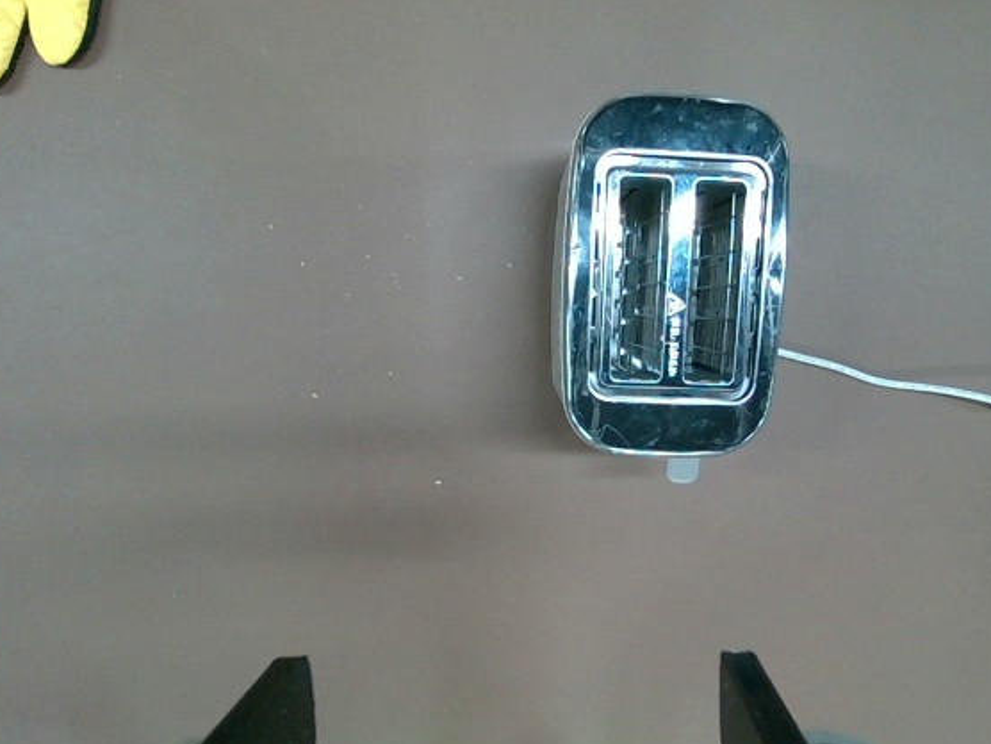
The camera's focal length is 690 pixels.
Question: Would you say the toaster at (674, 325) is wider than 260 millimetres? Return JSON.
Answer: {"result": false}

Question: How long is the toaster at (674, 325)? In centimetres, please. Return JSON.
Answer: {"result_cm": 24.4}

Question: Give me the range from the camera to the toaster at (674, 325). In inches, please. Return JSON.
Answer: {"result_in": 18.9}

